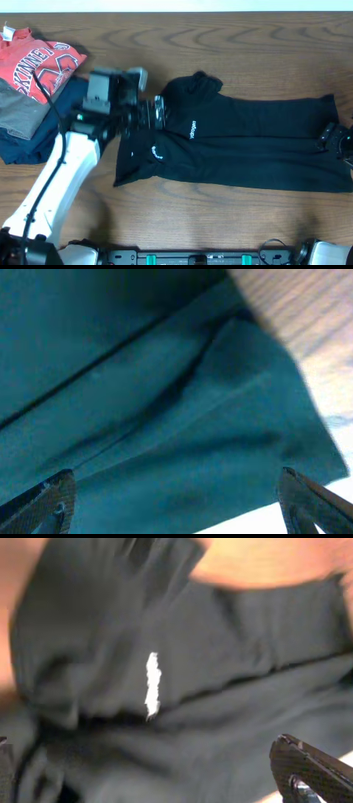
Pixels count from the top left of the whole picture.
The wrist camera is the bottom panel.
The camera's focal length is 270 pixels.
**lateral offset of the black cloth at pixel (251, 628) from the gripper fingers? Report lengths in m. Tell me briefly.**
Looks like 0.145 metres right.

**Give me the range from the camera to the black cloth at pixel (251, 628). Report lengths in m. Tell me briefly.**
It's roughly 0.363 metres from the lens.

